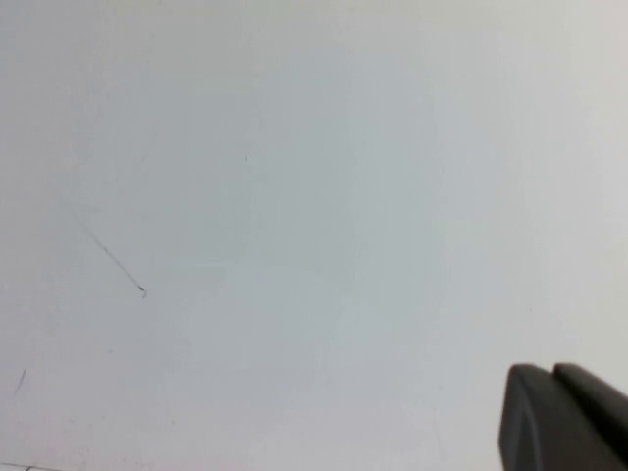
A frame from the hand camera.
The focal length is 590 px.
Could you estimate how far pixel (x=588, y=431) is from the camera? 9.0 cm.
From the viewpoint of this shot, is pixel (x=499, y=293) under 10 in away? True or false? False.
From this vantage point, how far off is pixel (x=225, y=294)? 55.9 cm.
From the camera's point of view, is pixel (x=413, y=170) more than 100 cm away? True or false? False.
